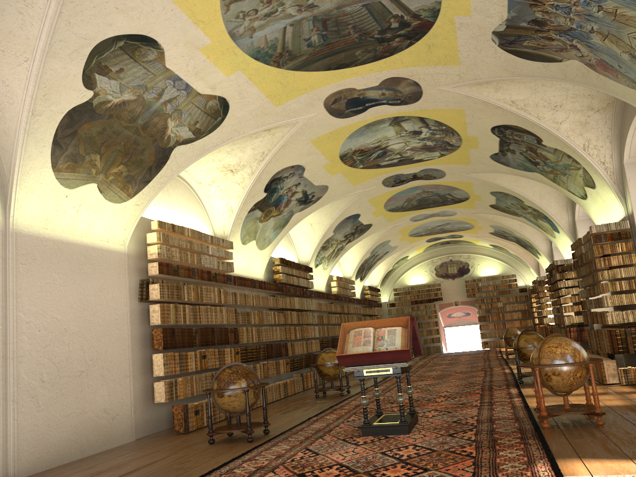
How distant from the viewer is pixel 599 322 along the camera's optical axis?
47.0 ft

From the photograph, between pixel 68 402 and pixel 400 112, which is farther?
pixel 400 112

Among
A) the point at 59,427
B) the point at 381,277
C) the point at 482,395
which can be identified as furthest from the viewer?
the point at 381,277

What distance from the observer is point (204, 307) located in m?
14.2

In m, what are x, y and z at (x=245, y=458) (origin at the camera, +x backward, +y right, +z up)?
(-8.49, -1.12, -3.22)

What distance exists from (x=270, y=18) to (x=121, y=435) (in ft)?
28.4

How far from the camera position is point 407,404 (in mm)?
13012

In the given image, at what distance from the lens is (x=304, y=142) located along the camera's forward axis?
1532 centimetres

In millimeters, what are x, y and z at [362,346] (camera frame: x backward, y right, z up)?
(-9386, 757, -1660)

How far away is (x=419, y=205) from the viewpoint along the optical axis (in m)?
26.0

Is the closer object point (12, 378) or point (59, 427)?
point (12, 378)

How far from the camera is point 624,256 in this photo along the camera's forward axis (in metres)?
13.2

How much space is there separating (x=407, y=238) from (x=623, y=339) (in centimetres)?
2076

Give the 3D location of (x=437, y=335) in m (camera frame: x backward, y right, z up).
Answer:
(-39.18, 8.51, -6.13)

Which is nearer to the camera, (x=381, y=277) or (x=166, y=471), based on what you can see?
(x=166, y=471)

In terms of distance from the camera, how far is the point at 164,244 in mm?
12995

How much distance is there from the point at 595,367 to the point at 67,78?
13.3m

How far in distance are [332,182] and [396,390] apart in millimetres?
7367

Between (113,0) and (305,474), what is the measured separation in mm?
7291

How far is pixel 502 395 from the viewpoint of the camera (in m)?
12.7

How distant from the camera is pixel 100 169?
35.4 ft

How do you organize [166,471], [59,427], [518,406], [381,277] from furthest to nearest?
[381,277]
[518,406]
[59,427]
[166,471]

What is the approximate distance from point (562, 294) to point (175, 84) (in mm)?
16422
